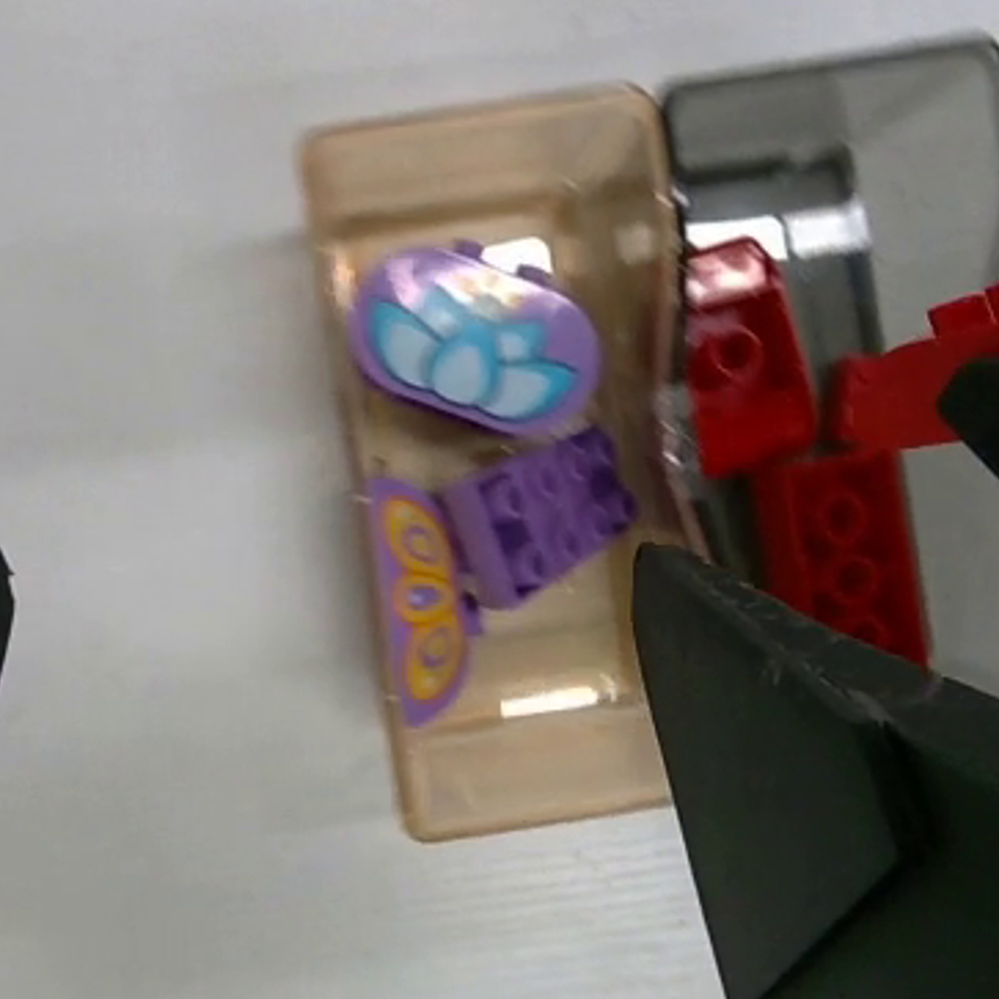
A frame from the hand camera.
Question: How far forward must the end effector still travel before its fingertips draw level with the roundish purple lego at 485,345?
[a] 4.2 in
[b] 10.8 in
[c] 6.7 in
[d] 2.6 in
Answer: a

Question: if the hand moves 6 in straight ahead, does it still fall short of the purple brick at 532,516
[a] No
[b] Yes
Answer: a

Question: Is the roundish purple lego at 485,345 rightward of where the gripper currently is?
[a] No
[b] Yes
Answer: b

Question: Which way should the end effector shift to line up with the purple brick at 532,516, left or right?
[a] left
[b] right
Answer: b

